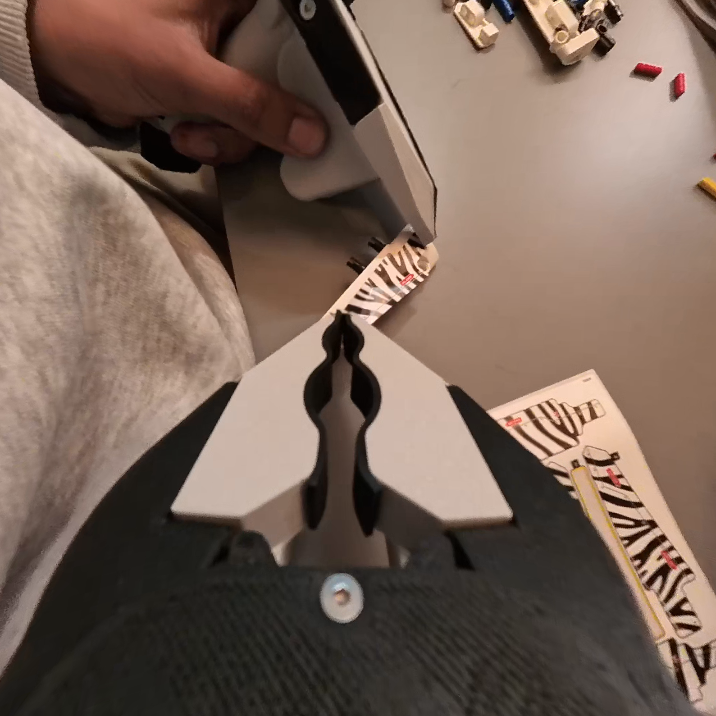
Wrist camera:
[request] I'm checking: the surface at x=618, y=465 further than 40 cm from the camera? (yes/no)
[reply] no
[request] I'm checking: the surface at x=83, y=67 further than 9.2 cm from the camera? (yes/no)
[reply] yes
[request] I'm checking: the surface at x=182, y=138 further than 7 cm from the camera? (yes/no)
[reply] yes
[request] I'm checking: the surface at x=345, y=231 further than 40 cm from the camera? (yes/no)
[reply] no
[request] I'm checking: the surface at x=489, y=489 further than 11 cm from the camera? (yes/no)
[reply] no
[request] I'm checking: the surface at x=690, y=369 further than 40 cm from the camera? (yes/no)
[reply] no
